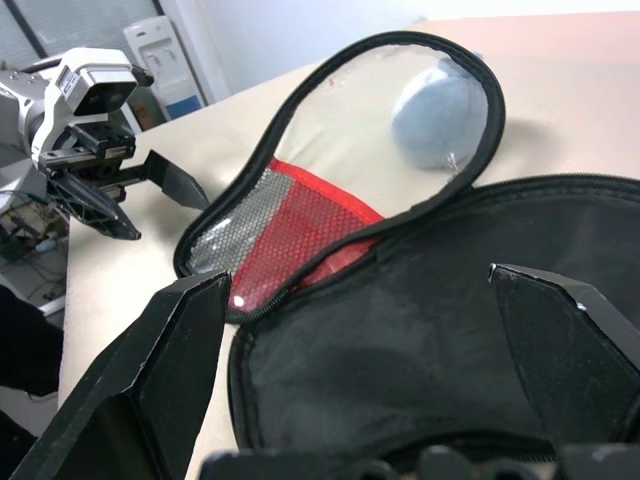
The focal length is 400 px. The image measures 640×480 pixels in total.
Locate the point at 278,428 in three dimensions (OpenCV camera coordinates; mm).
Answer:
(-15, 78, 161)

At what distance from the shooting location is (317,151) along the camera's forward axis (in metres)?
0.317

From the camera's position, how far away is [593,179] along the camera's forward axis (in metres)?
0.210

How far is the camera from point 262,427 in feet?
0.534

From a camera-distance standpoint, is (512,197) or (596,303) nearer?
(596,303)

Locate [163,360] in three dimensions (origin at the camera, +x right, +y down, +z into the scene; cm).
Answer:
(-2.5, 2.0, 6.4)

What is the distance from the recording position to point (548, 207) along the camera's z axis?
21.1cm

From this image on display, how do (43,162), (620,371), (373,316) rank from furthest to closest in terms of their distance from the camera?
(43,162)
(373,316)
(620,371)

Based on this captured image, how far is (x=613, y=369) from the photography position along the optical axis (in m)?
0.062

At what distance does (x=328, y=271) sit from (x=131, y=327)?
0.519 feet

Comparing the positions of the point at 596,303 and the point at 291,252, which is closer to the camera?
the point at 596,303

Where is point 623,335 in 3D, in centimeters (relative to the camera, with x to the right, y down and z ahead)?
(5.1, 1.6, 6.4)

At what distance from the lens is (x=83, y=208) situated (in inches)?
10.70

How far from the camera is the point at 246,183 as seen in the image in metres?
0.300

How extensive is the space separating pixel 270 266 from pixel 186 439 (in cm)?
16.5

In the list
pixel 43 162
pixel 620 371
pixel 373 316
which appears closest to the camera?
pixel 620 371

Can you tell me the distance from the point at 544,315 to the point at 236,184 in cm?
25.0

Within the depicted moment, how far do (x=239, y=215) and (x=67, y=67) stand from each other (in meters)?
0.152

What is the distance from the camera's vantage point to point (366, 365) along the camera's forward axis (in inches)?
6.78

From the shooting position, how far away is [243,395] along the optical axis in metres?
0.177

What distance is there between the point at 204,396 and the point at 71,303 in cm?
24.3

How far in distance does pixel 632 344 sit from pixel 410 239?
163 mm

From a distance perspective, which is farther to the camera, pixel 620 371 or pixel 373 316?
pixel 373 316
